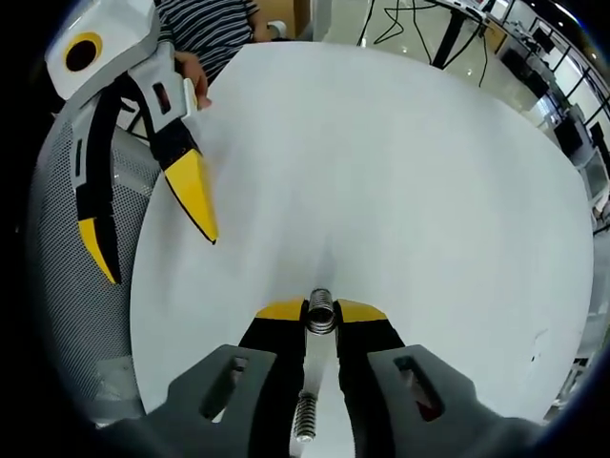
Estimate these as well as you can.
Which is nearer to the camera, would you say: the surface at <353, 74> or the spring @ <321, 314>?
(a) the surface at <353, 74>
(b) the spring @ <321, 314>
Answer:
b
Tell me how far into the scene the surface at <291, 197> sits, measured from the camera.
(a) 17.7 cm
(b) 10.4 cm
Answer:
a
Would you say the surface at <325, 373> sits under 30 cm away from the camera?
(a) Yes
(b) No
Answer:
a
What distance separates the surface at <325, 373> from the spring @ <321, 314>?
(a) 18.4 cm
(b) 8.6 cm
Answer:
b
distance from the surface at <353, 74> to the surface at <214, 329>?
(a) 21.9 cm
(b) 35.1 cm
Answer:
b
